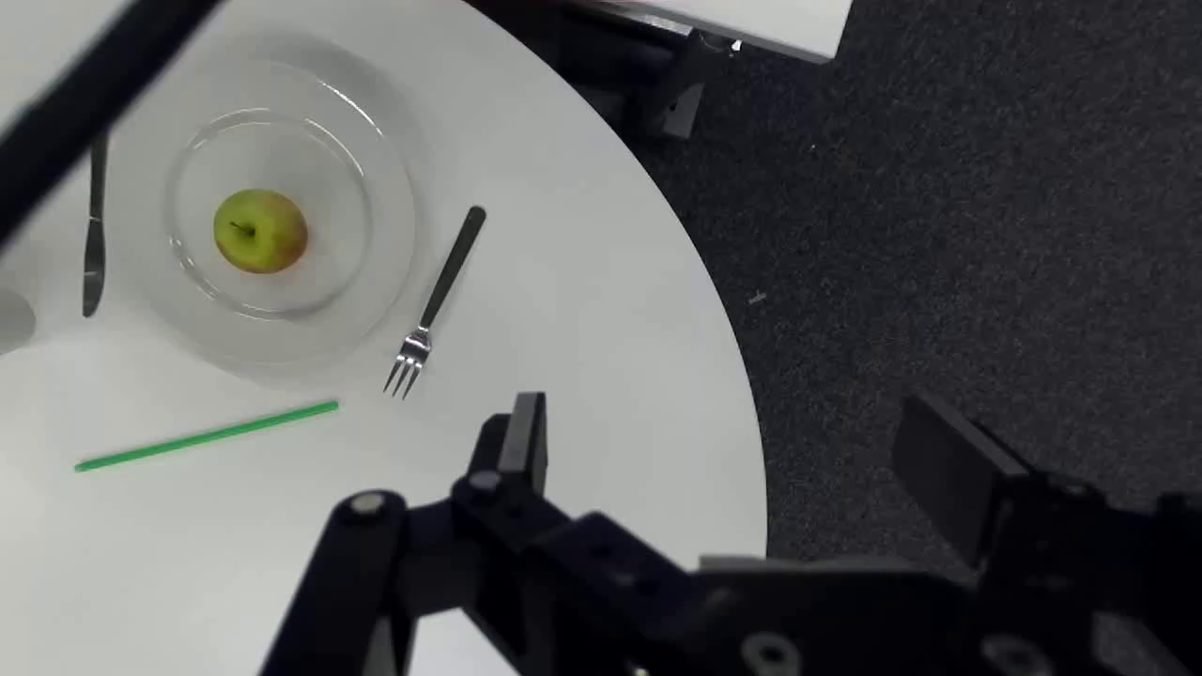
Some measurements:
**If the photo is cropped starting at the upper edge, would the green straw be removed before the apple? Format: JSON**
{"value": "no"}

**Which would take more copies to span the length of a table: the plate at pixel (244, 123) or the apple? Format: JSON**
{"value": "the apple"}

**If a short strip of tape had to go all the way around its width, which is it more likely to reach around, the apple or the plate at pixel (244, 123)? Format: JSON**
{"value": "the apple"}

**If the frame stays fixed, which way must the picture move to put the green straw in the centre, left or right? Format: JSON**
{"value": "right"}

